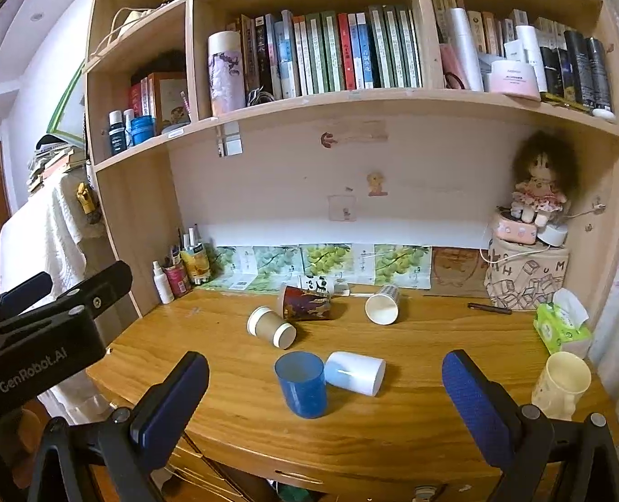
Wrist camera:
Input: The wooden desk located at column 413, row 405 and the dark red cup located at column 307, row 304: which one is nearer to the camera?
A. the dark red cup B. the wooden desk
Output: B
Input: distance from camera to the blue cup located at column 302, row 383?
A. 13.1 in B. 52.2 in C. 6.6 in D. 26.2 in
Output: A
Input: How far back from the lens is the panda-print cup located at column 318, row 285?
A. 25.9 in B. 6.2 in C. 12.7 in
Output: A
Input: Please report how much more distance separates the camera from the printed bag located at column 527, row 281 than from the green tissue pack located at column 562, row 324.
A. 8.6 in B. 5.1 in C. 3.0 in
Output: B
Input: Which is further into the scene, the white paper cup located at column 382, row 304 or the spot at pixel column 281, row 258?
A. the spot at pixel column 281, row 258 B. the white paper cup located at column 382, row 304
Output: A
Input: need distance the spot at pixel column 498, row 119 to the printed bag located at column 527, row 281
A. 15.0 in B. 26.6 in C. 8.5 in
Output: A
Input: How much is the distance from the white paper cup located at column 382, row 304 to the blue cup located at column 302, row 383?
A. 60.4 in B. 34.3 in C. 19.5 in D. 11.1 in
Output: D
